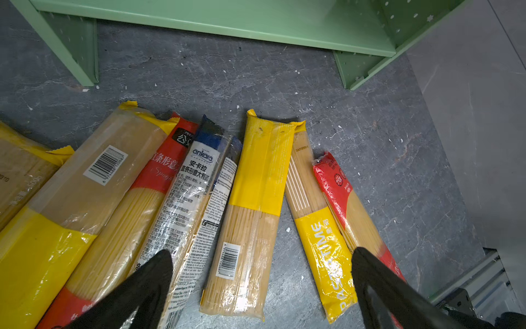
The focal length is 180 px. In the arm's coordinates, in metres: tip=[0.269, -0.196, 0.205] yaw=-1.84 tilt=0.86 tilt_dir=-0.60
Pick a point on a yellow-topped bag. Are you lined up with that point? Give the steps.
Yellow-topped bag: pixel (234, 294)
Spot straight below the gripper: (215, 239)
Error right in the picture ≈ 0.027 m
Error up in the picture ≈ -0.060 m
Picture right, in the arm's axes = (cos(yaw), sin(yaw)) = (cos(-1.84), sin(-1.84)) = (-0.266, -0.964)
Picture up, in the arm's axes = (-sin(yaw), cos(yaw)) = (0.964, -0.266)
Move = error right × picture right + error up × picture up = 0.027 × (-0.266, -0.964) + (-0.060) × (0.964, -0.266) = (-0.065, -0.010) m
Target = tip + move = (0.269, -0.196) + (-0.065, -0.010) = (0.204, -0.206) m
Distance to move = √((-0.065)² + (-0.010)²) = 0.066 m
Lined up (within 0.02 m)? 0.066 ≥ 0.02, so no
